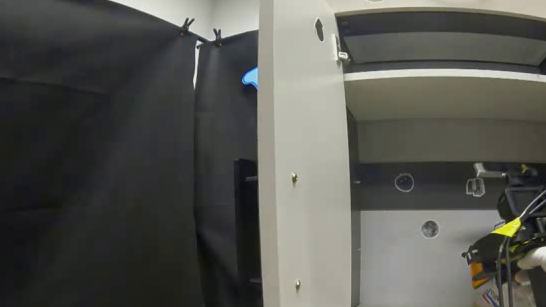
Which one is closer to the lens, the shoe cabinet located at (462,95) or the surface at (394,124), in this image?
That's the shoe cabinet located at (462,95).
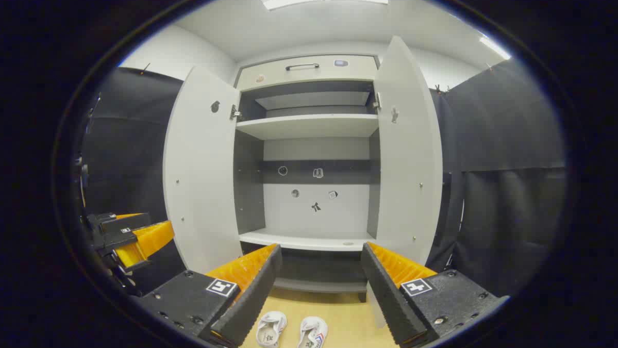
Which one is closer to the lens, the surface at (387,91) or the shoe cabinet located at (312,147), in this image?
That's the surface at (387,91).
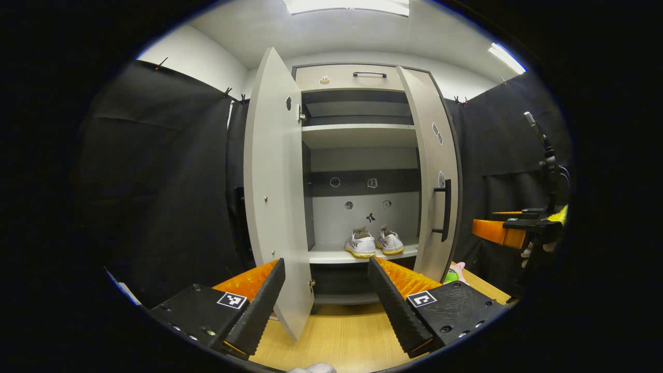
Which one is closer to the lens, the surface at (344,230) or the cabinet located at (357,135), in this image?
That's the cabinet located at (357,135).
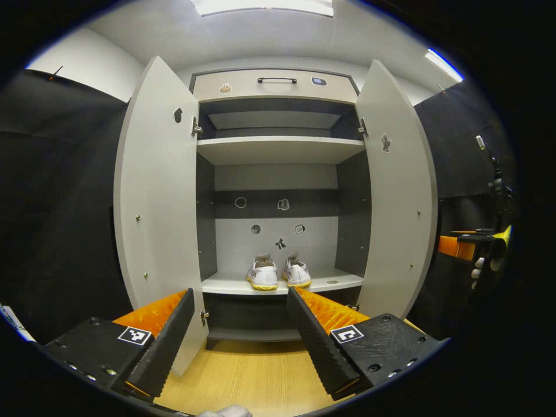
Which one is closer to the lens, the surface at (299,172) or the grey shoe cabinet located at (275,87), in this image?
That's the grey shoe cabinet located at (275,87).
